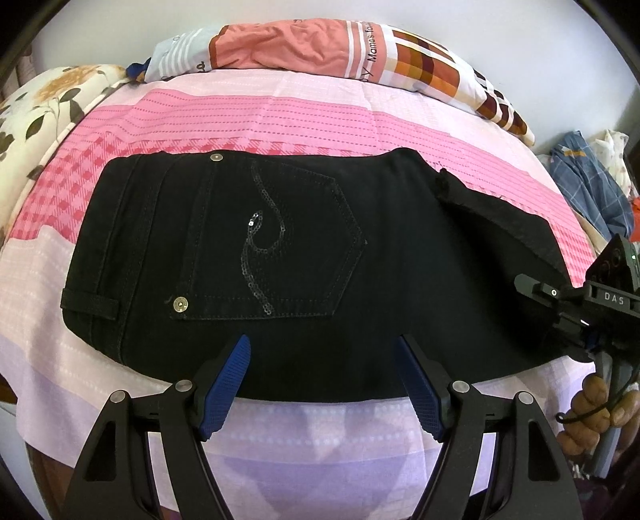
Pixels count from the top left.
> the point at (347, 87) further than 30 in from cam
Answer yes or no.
no
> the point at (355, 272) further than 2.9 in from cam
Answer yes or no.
yes
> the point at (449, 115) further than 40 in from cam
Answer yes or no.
no
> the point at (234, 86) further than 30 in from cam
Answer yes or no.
no
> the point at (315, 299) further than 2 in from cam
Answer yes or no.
yes
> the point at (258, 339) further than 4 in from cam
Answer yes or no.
yes
